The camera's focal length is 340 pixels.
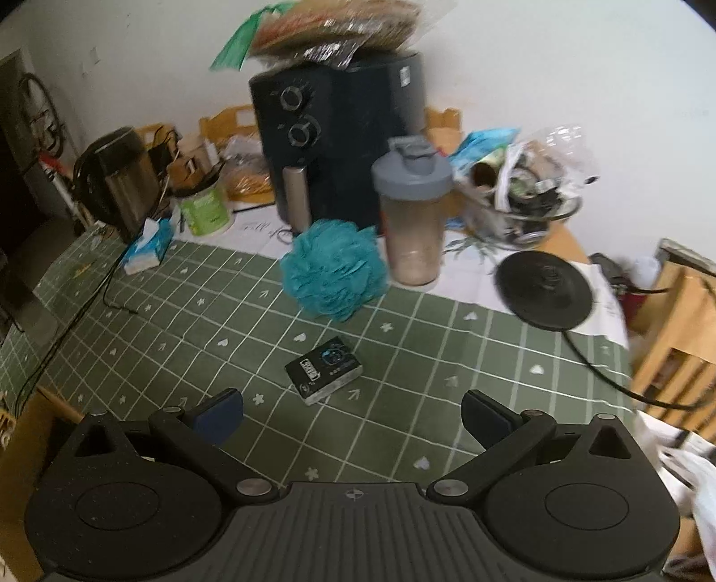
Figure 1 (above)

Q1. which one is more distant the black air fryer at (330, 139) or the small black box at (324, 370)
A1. The black air fryer lies farther out.

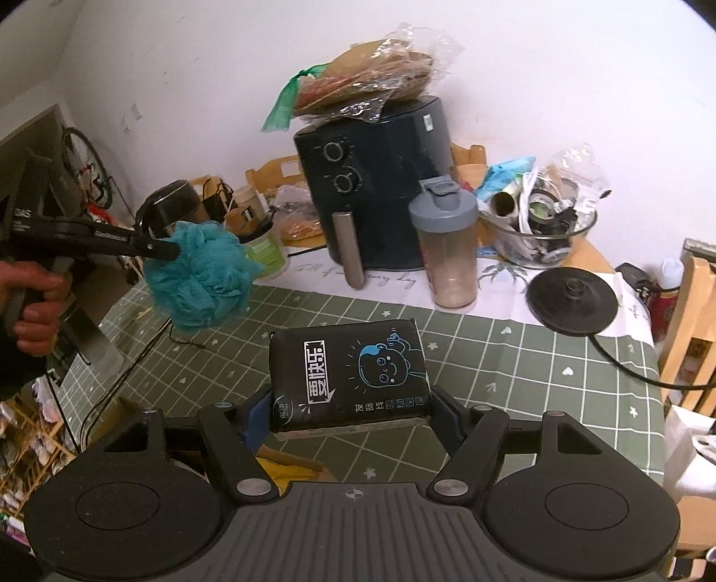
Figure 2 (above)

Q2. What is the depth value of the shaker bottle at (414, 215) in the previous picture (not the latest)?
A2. Somewhere near 13.9 inches.

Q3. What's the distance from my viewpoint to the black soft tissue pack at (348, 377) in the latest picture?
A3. Approximately 5.2 inches.

